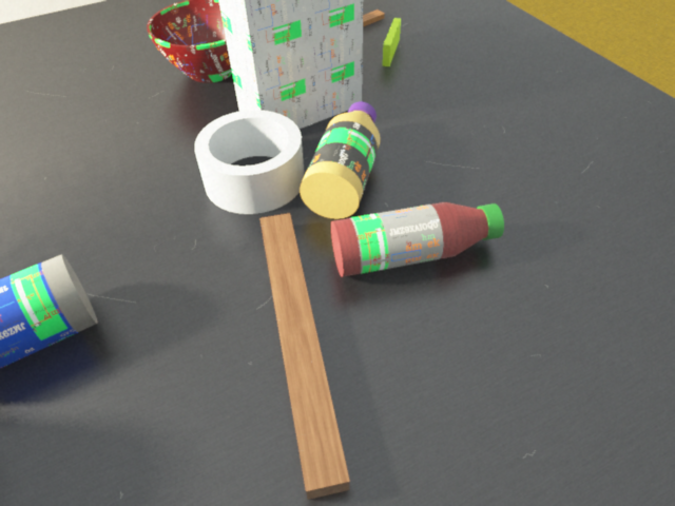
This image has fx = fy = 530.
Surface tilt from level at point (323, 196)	90 degrees
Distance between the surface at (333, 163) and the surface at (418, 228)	98 mm
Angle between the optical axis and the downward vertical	41 degrees
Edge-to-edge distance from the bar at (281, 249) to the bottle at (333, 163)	19 mm
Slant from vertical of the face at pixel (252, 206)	0 degrees
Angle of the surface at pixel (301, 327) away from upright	90 degrees
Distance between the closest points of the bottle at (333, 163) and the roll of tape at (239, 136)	11 mm
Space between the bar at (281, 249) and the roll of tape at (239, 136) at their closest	24 mm
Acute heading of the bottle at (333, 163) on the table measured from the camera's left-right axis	75 degrees
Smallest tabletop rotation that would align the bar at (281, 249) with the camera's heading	11 degrees
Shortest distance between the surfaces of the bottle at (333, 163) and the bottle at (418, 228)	25 mm
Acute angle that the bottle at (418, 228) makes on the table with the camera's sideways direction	12 degrees
